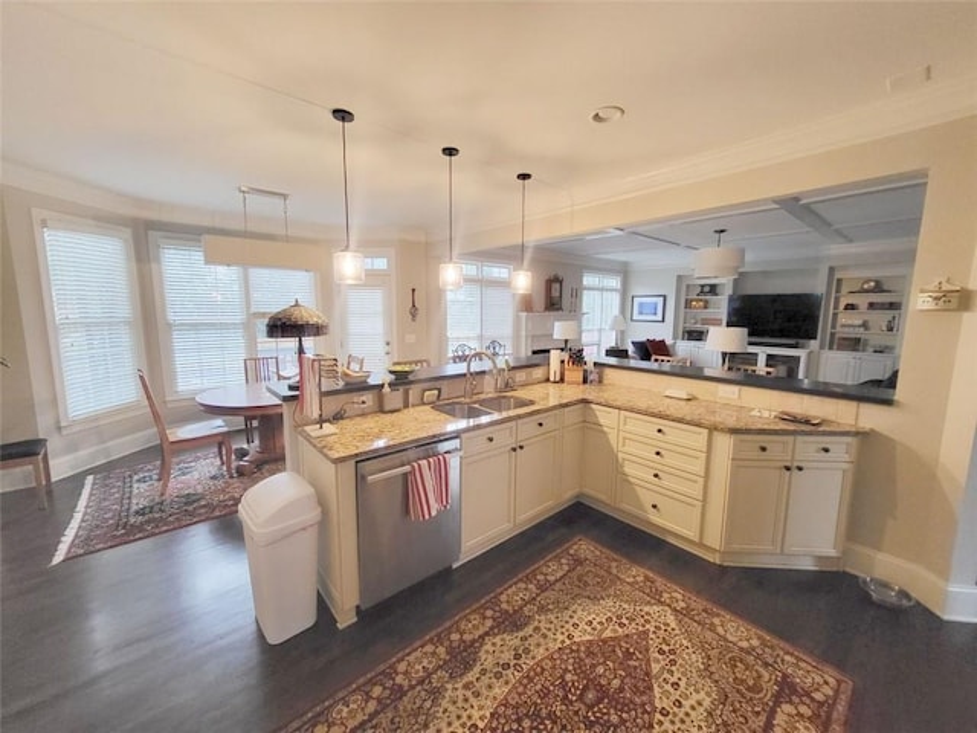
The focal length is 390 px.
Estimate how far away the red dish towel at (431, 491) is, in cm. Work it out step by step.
Edges: (426, 457), (428, 519)
Actual size ≈ 33.8 cm
Apparent size = √((428 - 426)² + (519 - 457)²) = 62 px
Depth = focal length × actual size / apparent size = 390 × 33.8 / 62 = 212.6 cm
